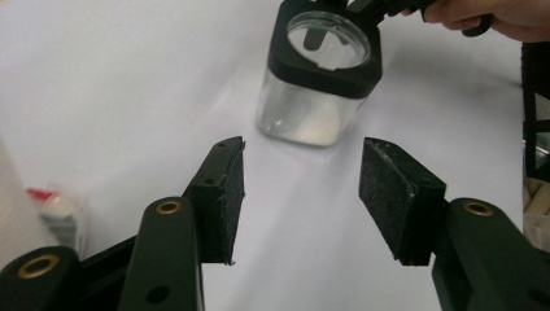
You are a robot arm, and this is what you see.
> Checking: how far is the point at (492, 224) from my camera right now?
6.3 cm
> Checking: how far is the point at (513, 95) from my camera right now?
32.0 cm
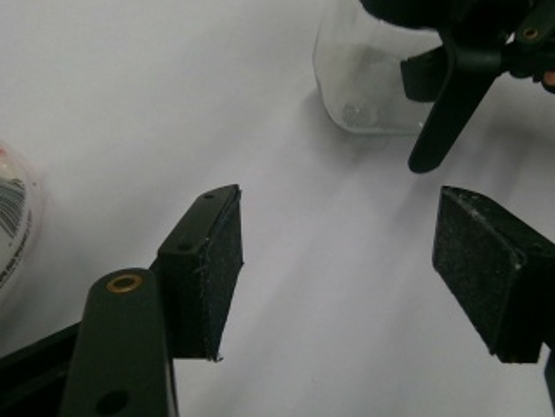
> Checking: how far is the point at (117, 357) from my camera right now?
5.4 cm
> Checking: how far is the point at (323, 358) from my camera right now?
17.2 cm
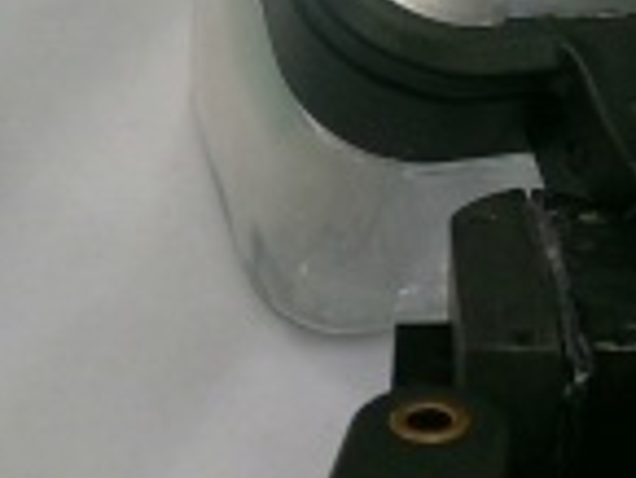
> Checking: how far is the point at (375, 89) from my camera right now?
10.3 cm
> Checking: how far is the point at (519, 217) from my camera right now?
9.5 cm
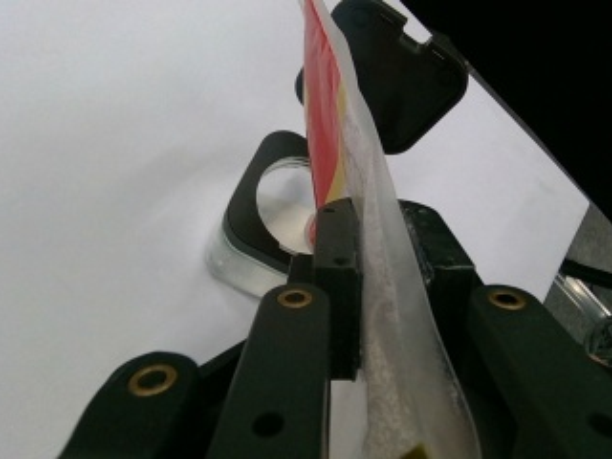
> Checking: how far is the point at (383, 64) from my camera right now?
19.3 cm
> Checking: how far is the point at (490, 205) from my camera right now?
38.2 cm
